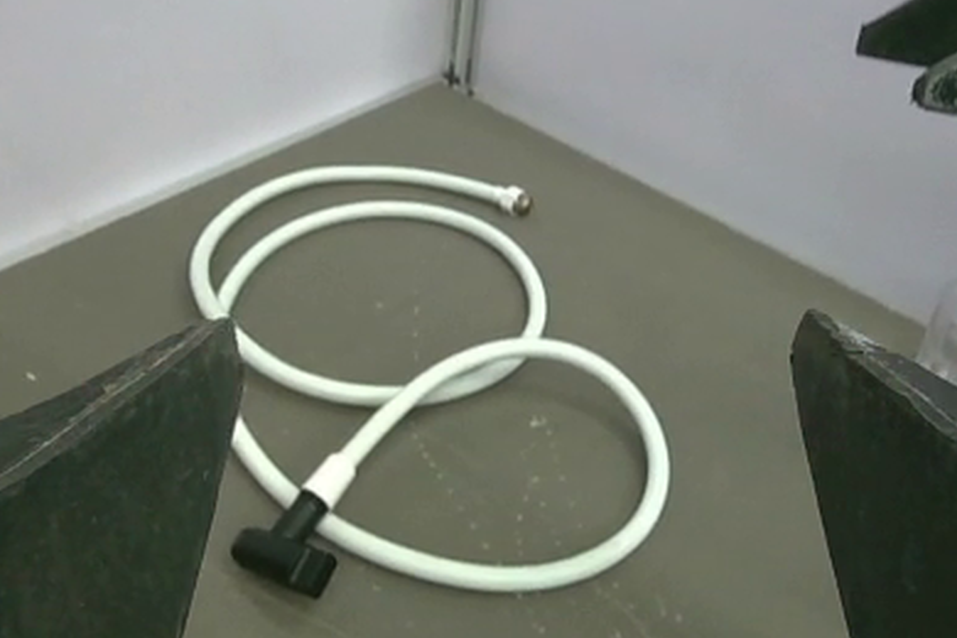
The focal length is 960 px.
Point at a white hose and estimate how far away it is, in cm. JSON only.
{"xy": [474, 369], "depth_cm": 69.9}
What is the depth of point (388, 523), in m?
0.589
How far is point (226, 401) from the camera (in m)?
0.149
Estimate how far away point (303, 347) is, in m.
0.706
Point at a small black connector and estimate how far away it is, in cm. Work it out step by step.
Pixel: (278, 553)
Opposite edges: (272, 579), (313, 495)
Apparent size = sqrt((313 - 272)**2 + (579 - 495)**2) = 93 px
Physical size ~ 5.2 cm
Depth = focal length * physical size / apparent size = 960 * 5.2 / 93 = 53.7 cm
